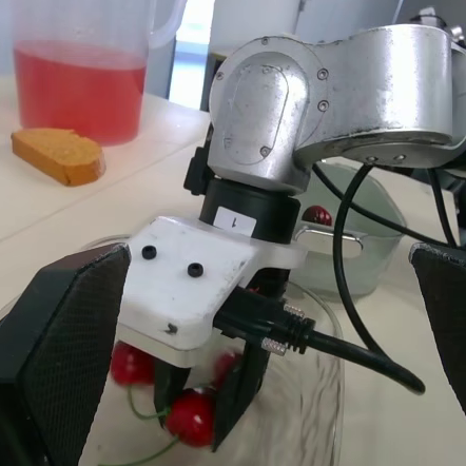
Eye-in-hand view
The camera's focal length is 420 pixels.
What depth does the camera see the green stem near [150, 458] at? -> 21.4 centimetres
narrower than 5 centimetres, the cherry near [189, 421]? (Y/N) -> Y
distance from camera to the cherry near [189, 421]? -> 21.9 centimetres
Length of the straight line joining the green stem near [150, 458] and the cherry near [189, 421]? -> 2.7 centimetres
